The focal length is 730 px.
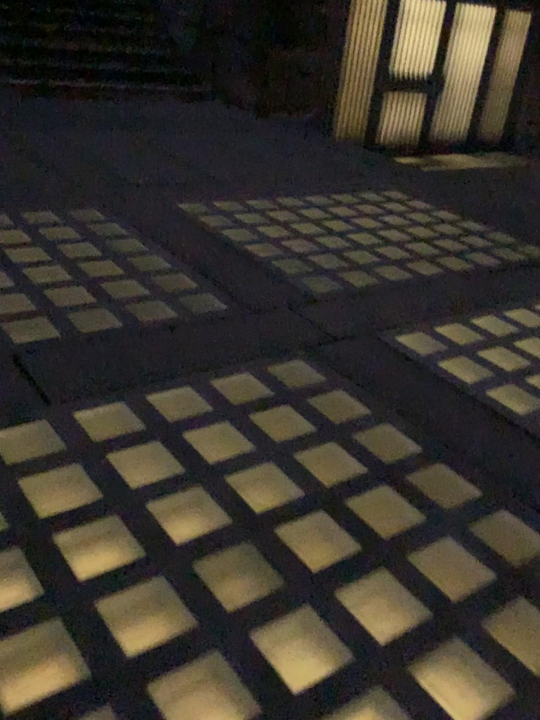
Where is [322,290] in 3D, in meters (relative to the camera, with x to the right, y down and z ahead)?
(0.27, -0.35, 3.74)

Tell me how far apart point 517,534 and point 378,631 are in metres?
0.63

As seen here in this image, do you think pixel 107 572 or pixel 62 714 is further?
pixel 107 572

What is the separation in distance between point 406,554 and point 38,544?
1.00 m

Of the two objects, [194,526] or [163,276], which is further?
[163,276]

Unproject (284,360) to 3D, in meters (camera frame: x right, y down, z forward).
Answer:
(0.06, 0.00, 3.02)

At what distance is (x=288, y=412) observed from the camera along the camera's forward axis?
2679 millimetres

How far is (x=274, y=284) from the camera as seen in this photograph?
3737 mm

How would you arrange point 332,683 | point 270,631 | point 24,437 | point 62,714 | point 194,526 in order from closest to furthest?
point 62,714
point 332,683
point 270,631
point 194,526
point 24,437

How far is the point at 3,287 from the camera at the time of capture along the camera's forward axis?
131 inches

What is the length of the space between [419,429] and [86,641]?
1417mm

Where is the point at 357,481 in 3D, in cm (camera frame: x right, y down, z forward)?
(28, 39, 236)

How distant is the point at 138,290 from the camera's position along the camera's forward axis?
345cm

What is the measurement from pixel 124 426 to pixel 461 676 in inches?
51.1

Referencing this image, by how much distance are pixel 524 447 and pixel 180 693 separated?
1576mm

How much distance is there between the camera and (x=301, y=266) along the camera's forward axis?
401 cm

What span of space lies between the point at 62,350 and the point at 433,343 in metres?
1.62

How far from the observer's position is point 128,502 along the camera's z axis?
2144 millimetres

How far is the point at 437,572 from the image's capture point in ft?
6.68

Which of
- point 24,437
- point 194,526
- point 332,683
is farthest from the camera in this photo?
point 24,437

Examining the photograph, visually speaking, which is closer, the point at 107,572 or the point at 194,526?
the point at 107,572

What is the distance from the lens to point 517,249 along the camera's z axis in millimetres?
4796

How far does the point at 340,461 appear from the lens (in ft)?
8.04
